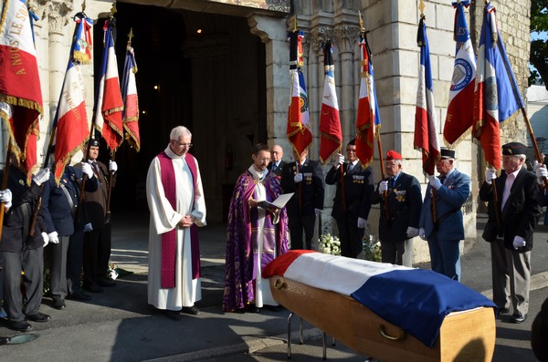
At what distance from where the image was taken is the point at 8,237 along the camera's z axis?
4.98m

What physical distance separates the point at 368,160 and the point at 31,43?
14.8 ft

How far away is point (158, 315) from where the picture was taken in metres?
5.66

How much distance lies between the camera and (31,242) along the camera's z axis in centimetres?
522

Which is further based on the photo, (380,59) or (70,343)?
(380,59)

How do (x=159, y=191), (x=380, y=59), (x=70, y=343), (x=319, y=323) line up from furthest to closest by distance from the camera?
(x=380, y=59), (x=159, y=191), (x=70, y=343), (x=319, y=323)

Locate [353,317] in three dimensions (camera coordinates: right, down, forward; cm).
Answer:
(55, 94, 335)

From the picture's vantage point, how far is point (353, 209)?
6.98m

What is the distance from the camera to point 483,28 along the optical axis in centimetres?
577

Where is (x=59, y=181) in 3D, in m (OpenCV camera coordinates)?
(-2.46, 0.00, 5.62)

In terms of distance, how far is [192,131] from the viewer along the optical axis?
55.0 ft

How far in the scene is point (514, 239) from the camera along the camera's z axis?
212 inches

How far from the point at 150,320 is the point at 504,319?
13.0 ft

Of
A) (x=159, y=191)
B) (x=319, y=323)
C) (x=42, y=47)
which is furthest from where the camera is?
(x=42, y=47)

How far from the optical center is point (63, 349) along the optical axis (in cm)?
456

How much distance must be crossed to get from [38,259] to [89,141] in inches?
68.2

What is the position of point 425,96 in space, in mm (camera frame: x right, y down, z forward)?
(1924, -1081, 6227)

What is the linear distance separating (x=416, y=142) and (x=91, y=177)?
4.26 metres

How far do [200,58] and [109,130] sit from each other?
30.4ft

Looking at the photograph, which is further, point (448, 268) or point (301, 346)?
point (448, 268)

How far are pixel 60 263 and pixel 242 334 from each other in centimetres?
256

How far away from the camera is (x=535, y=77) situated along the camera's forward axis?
81.1 ft

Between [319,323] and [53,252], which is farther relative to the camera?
[53,252]
